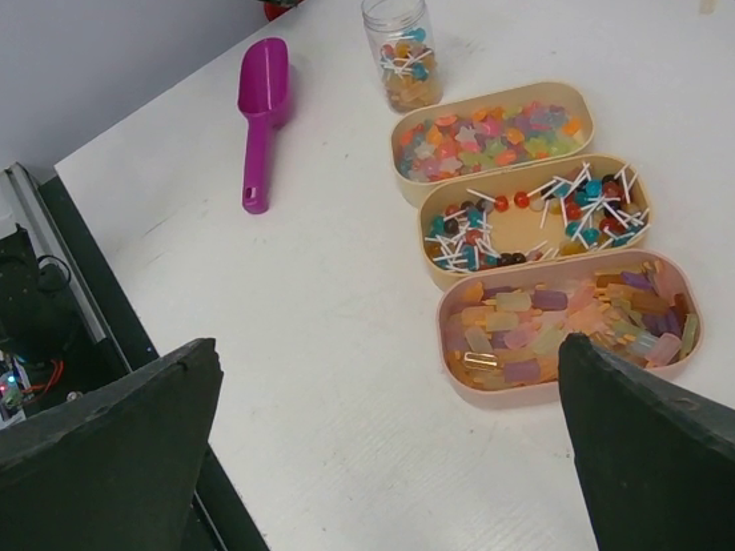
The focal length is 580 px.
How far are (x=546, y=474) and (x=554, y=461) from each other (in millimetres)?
11

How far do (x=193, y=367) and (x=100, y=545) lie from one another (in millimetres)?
46

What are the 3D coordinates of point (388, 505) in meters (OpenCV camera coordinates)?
(0.016, 0.171, 0.425)

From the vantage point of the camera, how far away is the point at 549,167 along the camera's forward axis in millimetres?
503

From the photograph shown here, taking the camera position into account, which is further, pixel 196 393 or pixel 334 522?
pixel 334 522

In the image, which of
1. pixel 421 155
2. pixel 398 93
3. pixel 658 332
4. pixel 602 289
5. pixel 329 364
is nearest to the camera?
pixel 658 332

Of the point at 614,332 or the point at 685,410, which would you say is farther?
the point at 614,332

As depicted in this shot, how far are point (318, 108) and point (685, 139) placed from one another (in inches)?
15.46

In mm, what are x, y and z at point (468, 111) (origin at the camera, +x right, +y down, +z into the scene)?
(101, -164, 570)

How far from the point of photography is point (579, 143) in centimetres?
54.0

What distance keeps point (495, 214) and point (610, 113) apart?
0.170 meters

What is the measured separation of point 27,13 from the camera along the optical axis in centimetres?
67.8

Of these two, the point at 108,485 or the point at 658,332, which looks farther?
the point at 658,332

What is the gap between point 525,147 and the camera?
21.42 inches

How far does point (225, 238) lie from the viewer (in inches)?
23.92

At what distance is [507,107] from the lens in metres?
0.568

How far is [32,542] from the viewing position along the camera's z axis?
0.238 ft

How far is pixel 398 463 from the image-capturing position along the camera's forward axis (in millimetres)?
439

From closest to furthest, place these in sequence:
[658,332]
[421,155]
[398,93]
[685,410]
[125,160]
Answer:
[685,410] → [658,332] → [421,155] → [398,93] → [125,160]

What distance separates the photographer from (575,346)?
135mm

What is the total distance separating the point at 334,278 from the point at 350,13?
1.350 ft

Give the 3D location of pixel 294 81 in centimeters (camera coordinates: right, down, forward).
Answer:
(-8.9, -24.0, 71.8)

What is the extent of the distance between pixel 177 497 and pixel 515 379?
342 millimetres
